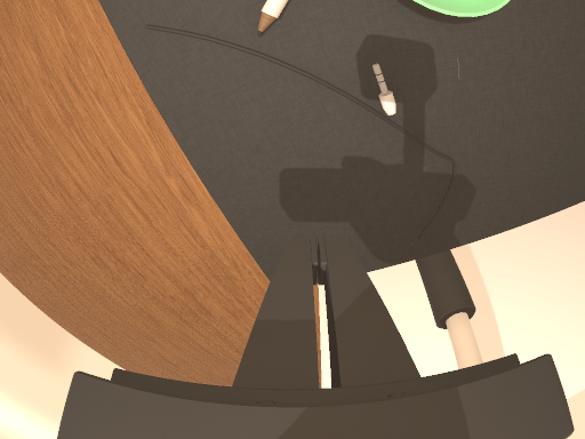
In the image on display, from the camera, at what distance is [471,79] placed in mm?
217

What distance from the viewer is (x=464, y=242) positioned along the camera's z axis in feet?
1.19

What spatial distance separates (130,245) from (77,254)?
0.69 meters

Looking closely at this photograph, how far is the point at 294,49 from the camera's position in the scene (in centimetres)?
21.6

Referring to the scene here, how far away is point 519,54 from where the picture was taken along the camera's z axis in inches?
7.41

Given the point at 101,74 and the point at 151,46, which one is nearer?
the point at 151,46

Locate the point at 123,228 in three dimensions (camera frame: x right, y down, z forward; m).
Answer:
(-1.112, 0.057, 1.617)

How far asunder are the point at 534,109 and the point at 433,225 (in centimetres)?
20.5

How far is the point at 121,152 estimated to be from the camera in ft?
4.15

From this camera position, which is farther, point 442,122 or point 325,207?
point 325,207

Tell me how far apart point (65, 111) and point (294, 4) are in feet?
5.15

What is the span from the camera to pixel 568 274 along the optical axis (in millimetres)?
452

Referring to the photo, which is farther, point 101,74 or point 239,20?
point 101,74

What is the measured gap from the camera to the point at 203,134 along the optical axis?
0.27 metres

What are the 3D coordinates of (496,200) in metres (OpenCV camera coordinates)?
(0.278, -0.026, 0.311)

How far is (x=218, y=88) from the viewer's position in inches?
9.44

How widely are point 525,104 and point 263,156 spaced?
1.018ft
